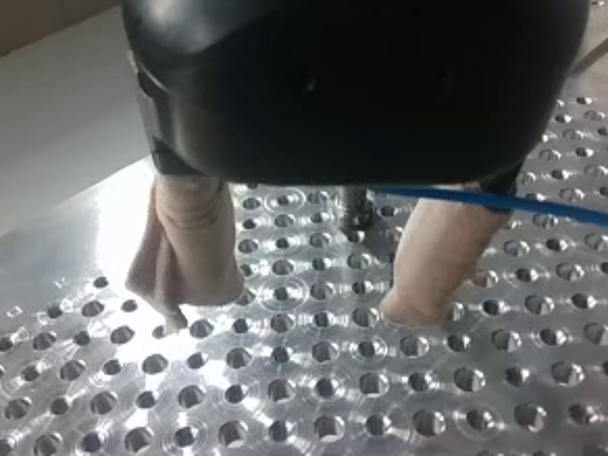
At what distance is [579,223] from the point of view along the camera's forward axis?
240mm

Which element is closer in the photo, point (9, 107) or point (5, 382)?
point (5, 382)

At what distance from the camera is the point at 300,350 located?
0.675 ft

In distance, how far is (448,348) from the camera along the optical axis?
201 mm

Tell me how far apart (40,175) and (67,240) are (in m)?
1.531

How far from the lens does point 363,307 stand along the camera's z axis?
0.219 metres

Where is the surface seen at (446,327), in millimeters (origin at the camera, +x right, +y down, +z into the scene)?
(47, 33, 207)

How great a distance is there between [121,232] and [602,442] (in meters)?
0.192

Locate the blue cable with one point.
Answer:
(586, 215)

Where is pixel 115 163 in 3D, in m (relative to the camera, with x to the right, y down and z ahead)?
(-0.499, -0.171, 1.667)

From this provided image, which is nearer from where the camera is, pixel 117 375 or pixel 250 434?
pixel 250 434

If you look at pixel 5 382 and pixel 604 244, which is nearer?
pixel 5 382

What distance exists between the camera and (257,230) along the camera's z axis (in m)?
0.257

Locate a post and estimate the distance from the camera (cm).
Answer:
(357, 209), 25.0 cm

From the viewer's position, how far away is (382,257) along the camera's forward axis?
237 mm

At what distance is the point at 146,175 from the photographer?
0.298 meters

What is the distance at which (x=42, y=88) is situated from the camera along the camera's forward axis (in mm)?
2080

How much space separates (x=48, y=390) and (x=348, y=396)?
9.8 cm

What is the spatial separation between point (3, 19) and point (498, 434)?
258.2 centimetres
